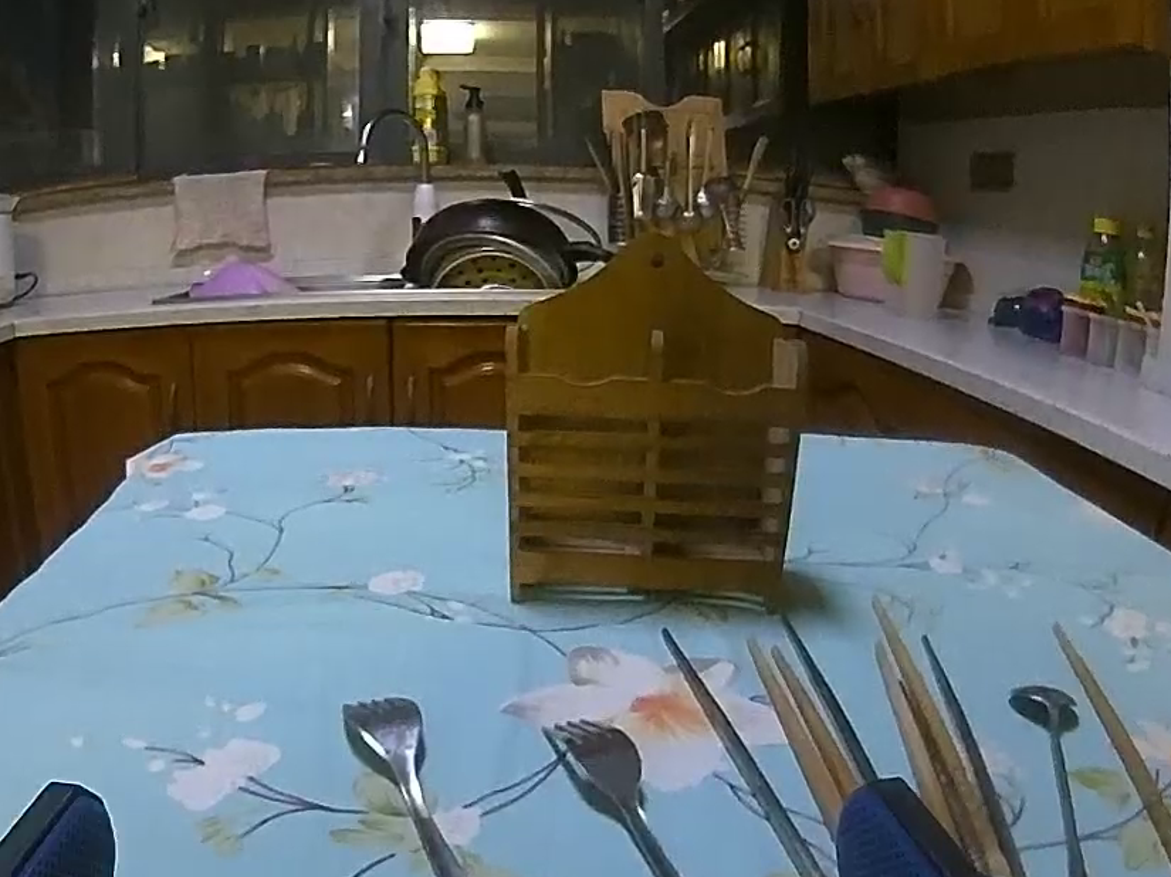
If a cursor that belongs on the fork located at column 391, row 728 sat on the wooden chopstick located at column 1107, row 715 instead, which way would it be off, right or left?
right
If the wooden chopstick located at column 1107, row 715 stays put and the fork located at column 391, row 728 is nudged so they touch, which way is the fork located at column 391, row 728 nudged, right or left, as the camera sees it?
right
